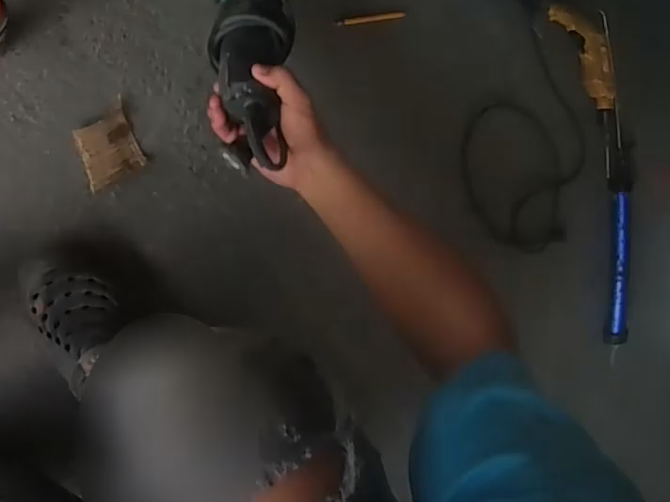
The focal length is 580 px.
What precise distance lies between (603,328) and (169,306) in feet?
3.602

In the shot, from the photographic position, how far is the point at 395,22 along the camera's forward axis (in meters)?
0.858

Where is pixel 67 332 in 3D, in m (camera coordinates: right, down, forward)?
(-0.290, 0.097, 0.587)

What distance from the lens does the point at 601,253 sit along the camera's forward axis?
4.126ft

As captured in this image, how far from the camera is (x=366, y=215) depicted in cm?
48.4

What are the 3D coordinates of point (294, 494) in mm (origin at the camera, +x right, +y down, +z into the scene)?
(-13, 120, 268)

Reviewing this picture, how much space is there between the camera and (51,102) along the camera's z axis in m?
0.595

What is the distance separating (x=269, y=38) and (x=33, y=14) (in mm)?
296

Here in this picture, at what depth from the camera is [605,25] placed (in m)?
1.195

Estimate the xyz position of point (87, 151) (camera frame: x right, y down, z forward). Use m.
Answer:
(-0.288, -0.116, 0.624)

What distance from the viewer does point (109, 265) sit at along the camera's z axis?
66.2 cm

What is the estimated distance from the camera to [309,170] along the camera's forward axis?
0.524m

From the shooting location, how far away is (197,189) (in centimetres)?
72.1

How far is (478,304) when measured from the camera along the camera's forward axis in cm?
44.2
